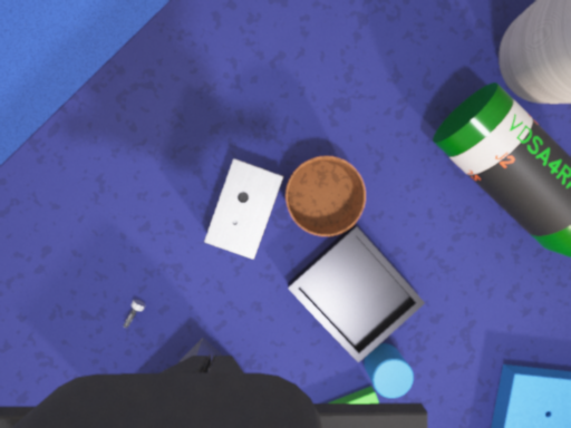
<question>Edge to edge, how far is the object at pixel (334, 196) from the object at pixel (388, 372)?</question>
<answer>10 centimetres</answer>
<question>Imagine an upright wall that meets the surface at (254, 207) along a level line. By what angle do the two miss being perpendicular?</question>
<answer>0 deg</answer>
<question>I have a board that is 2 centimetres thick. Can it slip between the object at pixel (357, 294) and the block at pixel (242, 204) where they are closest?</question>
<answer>Yes</answer>
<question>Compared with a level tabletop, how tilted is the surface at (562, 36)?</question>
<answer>88 deg</answer>
